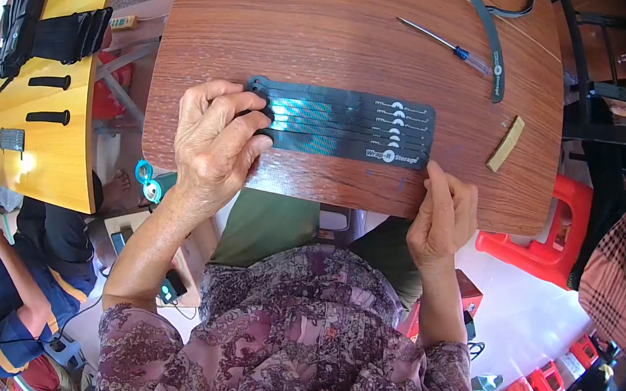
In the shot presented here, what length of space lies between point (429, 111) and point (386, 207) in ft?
0.371

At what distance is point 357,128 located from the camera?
0.807ft

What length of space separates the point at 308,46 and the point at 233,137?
0.431 ft

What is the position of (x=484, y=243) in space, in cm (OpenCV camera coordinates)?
(66.4, 19.6, 81.3)

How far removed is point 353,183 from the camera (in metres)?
0.266

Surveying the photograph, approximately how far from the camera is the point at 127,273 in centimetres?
23.4

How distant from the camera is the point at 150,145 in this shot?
9.92 inches

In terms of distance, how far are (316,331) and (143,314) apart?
0.633 feet

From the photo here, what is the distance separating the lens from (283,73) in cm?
24.0

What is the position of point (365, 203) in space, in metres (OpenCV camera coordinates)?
(0.057, 0.009, 0.272)

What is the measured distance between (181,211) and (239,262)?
0.174 metres

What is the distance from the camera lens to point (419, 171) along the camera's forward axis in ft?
0.847

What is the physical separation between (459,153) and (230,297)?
35.0 cm

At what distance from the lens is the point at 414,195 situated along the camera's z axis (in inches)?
10.40

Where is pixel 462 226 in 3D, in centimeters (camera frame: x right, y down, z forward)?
(14.8, 3.3, 22.1)

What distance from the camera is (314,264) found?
1.138 feet

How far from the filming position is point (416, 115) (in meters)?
0.243

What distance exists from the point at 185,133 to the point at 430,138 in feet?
0.778
